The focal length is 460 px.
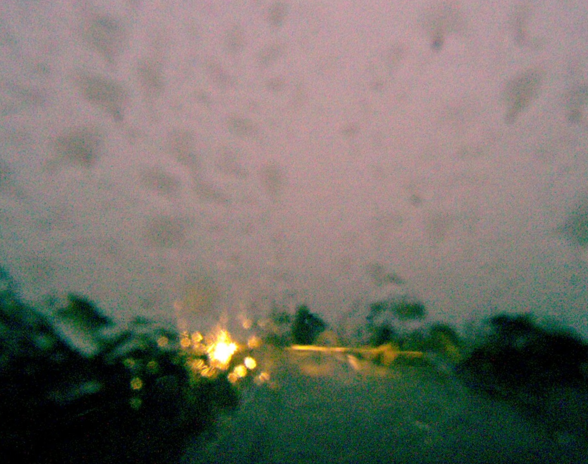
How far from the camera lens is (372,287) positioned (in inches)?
126

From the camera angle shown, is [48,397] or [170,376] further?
[170,376]

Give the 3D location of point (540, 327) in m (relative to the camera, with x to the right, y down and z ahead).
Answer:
(13.36, 4.99, 23.83)

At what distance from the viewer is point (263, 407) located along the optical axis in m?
11.2

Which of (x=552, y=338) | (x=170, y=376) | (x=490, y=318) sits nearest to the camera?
(x=170, y=376)

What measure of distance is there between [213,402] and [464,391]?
6901 mm

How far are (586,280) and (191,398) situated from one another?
10.3 meters

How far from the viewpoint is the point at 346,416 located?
8.94 m

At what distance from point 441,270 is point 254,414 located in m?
8.17

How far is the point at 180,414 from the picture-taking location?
31.6 ft

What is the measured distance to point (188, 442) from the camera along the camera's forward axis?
7233mm

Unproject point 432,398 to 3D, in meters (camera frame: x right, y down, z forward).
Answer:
(3.49, 4.09, 10.91)

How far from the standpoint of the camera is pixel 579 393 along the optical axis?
1019 centimetres

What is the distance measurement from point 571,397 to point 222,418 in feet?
26.7

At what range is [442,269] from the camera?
283 centimetres

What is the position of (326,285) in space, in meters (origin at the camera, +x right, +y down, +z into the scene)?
(0.21, 0.33, 2.88)

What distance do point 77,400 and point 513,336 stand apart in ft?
78.1

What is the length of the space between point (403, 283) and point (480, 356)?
55.9ft

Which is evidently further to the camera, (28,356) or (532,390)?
(532,390)

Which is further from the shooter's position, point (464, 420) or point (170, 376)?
point (170, 376)

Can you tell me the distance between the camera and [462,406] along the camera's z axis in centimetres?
955

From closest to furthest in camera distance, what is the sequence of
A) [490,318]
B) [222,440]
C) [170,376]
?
[222,440]
[170,376]
[490,318]

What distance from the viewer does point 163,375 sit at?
39.6ft
